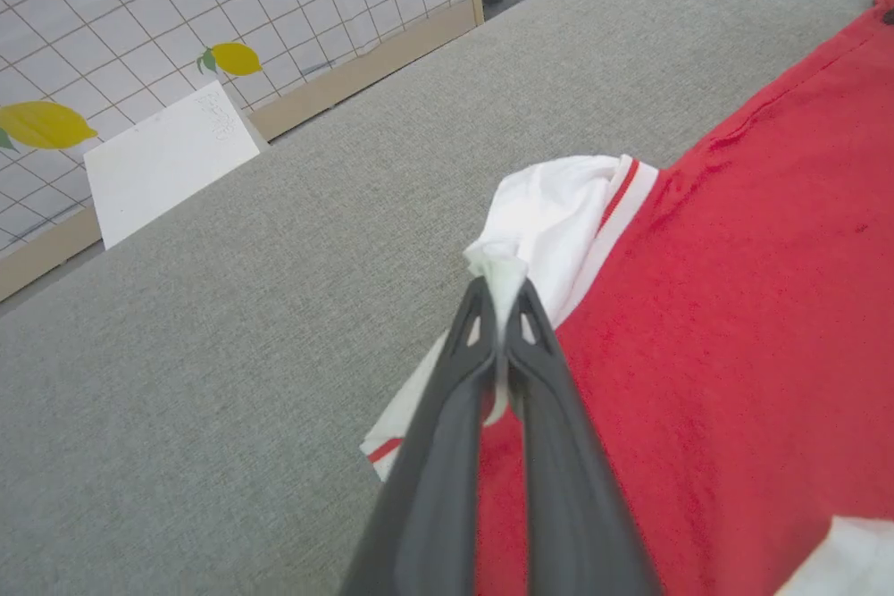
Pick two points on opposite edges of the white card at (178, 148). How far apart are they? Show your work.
Real span ≈ 22.3 cm
Endpoints: (94, 203), (238, 111)
Apparent span = √((238 − 94)² + (203 − 111)²) = 171 px
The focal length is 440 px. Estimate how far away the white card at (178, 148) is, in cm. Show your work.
Depth = focal length × real span ÷ apparent span = 440 × 22.3 ÷ 171 = 57.4 cm
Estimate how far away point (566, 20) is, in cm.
28.7
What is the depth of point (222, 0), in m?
0.58
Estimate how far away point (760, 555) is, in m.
0.14
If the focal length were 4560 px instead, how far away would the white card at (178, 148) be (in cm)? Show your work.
Depth = focal length × real span ÷ apparent span = 4560 × 22.3 ÷ 171 = 594.7 cm
